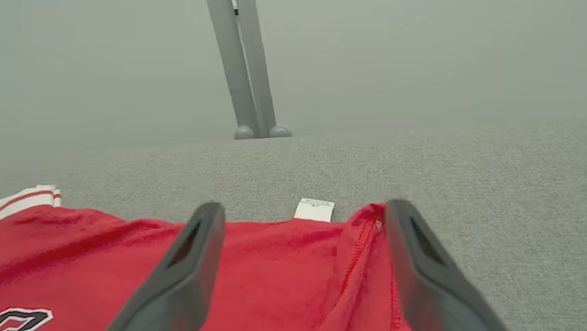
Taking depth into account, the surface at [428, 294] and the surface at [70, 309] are 24.4 cm apart.
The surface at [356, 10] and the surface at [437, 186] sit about 39.4 cm from each other.
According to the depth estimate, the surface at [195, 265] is 8.2 cm from the camera.
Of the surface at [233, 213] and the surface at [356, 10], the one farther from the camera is the surface at [356, 10].
